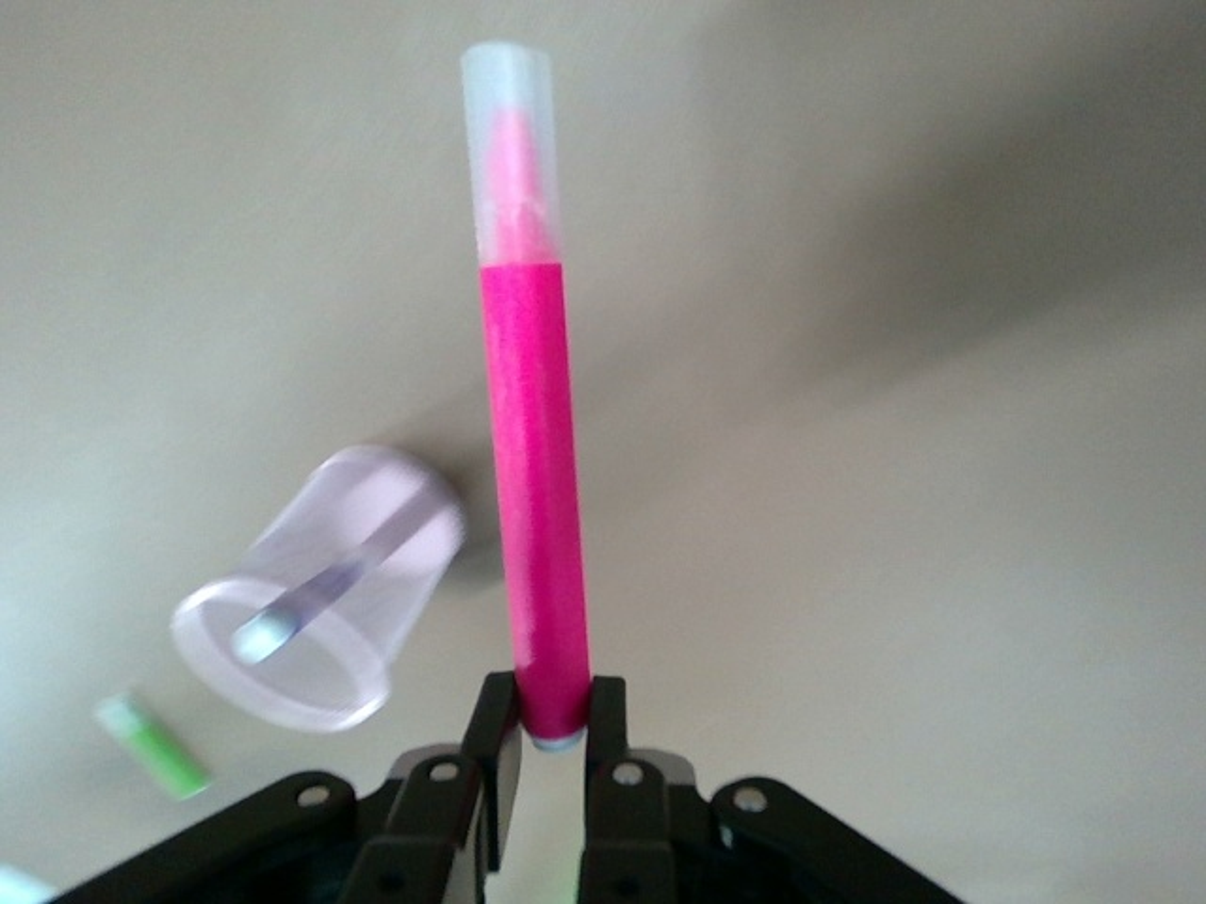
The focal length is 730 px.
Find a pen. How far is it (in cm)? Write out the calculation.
Position in the image: (526, 509)
Edge pixels: (504, 44), (552, 749)
Size in the image = √((552 − 504)² + (749 − 44)²) = 707 px
True size ≈ 13.2 cm
Distance from the camera = focal length × true size ÷ size in the image = 730 × 13.2 ÷ 707 = 13.6 cm
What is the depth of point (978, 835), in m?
0.424
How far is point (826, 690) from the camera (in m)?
0.380
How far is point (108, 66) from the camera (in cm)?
26.9
